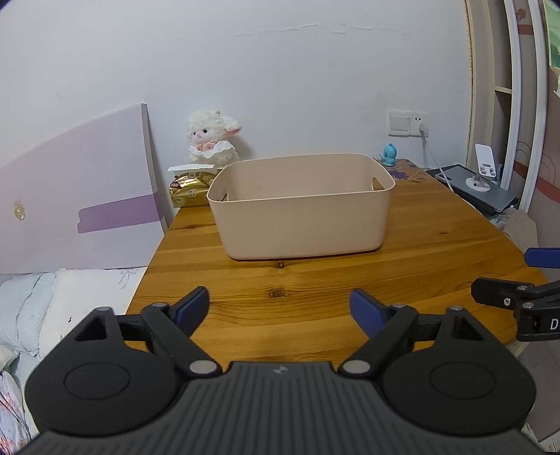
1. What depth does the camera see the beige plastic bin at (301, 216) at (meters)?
Somewhere near 0.367 meters.
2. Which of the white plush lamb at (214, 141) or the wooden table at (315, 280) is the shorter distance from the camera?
The wooden table, by the look of it.
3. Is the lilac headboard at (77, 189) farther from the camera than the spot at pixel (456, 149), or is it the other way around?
the spot at pixel (456, 149)
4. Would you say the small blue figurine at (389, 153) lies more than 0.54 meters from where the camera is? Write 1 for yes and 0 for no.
1
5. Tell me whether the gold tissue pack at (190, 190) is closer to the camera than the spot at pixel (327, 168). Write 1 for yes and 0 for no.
0
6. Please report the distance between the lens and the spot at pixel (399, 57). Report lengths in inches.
Roughly 26.2 inches from the viewpoint.
